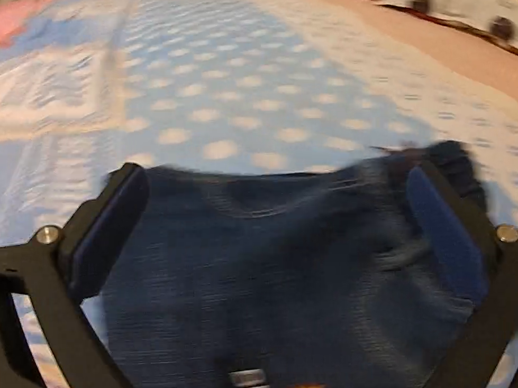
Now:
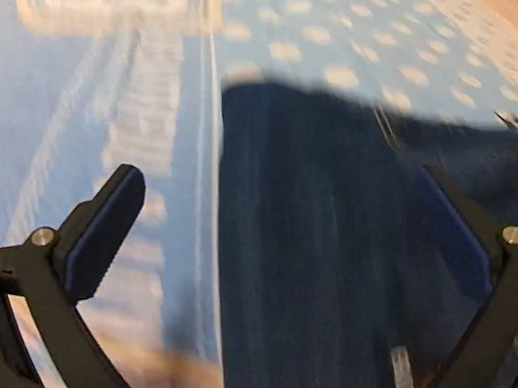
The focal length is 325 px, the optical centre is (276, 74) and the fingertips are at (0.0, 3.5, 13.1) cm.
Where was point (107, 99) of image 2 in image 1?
[37, 192]
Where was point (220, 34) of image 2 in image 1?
[124, 127]
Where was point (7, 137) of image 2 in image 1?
out of view
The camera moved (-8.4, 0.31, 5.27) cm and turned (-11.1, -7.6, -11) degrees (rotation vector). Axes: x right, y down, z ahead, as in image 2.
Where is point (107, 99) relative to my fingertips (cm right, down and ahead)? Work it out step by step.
Match in image 1: (37, 192)
Lens distortion: too large to triangulate
Depth ≈ 24.0 cm
Right of the camera ≈ -13.9 cm
Down from the camera ≈ 2.0 cm
From the fingertips = (right, down, depth) - fingertips = (-13.9, 2.0, 24.0) - (0.0, 3.5, 13.1) = (-13.9, -1.5, 10.9) cm
Between the fingers? no
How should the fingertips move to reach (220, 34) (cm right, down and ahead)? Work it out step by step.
Match in image 1: (124, 127)
Lens distortion: too large to triangulate
Depth ≈ 34.4 cm
Right of the camera ≈ -6.0 cm
Down from the camera ≈ -4.4 cm
From the fingertips = (right, down, depth) - fingertips = (-6.0, -4.4, 34.4) - (0.0, 3.5, 13.1) = (-6.0, -7.9, 21.3) cm
Between the fingers? no
